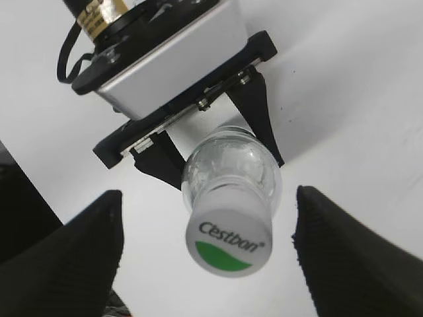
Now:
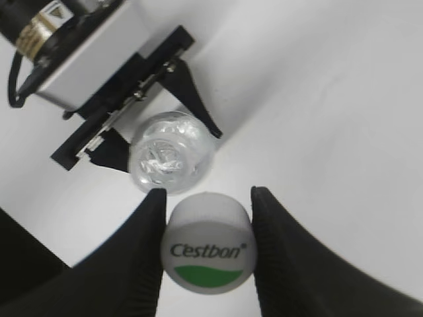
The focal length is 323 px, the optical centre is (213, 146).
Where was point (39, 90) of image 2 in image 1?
[102, 90]
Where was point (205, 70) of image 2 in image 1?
[276, 83]
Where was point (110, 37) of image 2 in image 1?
[197, 42]
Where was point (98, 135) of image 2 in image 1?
[147, 136]
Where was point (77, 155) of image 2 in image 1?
[121, 153]
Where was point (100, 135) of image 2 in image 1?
[149, 136]
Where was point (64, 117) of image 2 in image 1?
[114, 110]
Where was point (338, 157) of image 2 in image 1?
[407, 213]
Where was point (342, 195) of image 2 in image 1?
hidden
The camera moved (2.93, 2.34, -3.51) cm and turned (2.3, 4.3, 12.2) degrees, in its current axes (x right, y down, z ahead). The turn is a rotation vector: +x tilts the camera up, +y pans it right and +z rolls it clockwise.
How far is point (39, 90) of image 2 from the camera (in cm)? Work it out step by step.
Same point in image 1: (102, 90)
Lens distortion: small
Without the rotation = (102, 90) rotated by (-2.3, -4.3, -12.2) degrees = (67, 130)
Disparity in y = 130 - 90 = 40 px
Pixels from centre = 130 - 146 = -16 px
Depth = (focal length × move down - pixels from centre × move ahead) / disparity = (323 × 2.34 - (-16) × (-3.51)) / 40 = (755.82 - 56.16) / 40 = 699.66 / 40 = 17.5 cm
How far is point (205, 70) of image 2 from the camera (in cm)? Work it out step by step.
Same point in image 1: (276, 83)
Lens distortion: small
Without the rotation = (276, 83) rotated by (-2.3, -4.3, -12.2) degrees = (238, 88)
Disparity in x = 238 - 205 = 33 px
Pixels from centre = 238 - 213 = 25 px
Depth = (focal length × move right - pixels from centre × move ahead) / disparity = (323 × 2.93 - 25 × (-3.51)) / 33 = (946.39 - (-87.75)) / 33 = 1034.14 / 33 = 31.3 cm
